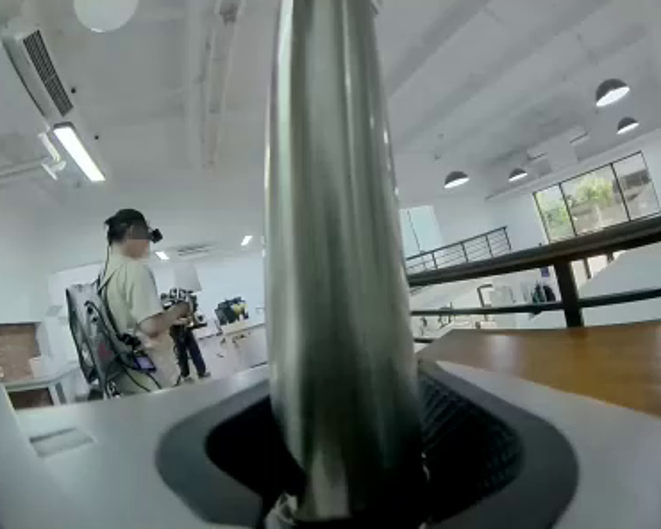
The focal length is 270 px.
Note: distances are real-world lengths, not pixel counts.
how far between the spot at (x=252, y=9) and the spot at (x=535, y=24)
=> approx 3.37 m
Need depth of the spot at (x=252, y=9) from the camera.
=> The spot at (x=252, y=9) sits about 1.76 m away.
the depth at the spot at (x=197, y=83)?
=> Close to 2.31 m.
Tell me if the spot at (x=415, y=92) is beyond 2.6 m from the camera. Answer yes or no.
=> Yes.
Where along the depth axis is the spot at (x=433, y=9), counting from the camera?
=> That's 2.03 m.
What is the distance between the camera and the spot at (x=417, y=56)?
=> It's 2.80 m away.
